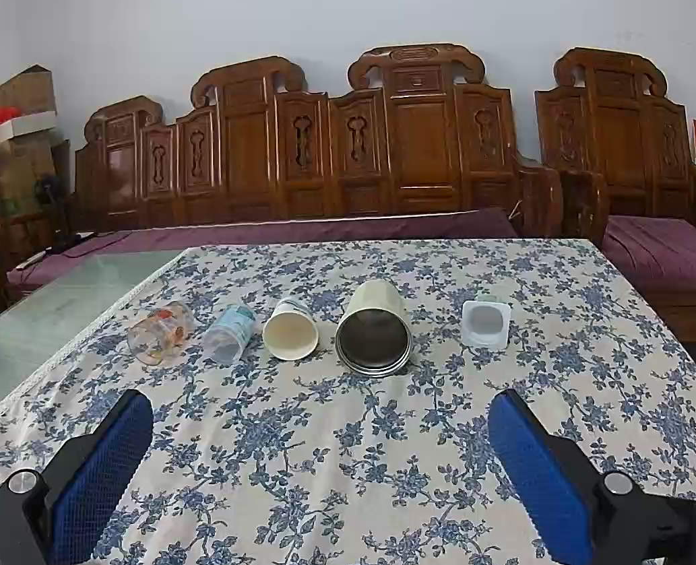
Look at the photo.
Input: Which is closer: the surface at 498,314, the surface at 281,515?
Output: The surface at 281,515
Input: Let me know the depth of the surface at 126,363.
Output: 0.551 m
Input: i need the depth for the surface at 87,301
Output: 0.790 m
Input: How far into the scene is the surface at 217,471, counting from the camera?
Output: 0.364 m
Input: Going by depth from the camera, is the surface at 314,495 the nearer one relative to the surface at 288,81?
Output: Yep
